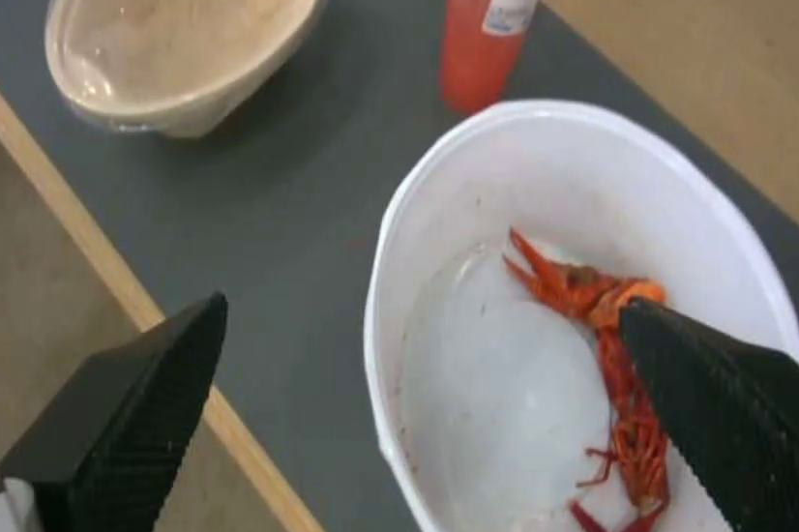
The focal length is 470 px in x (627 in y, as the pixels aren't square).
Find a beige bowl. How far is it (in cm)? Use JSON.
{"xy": [179, 39], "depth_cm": 36.2}
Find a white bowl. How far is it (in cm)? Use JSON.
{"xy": [595, 154], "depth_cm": 29.9}
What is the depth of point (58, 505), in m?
0.067
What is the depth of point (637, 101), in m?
0.422
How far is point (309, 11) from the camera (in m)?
0.325
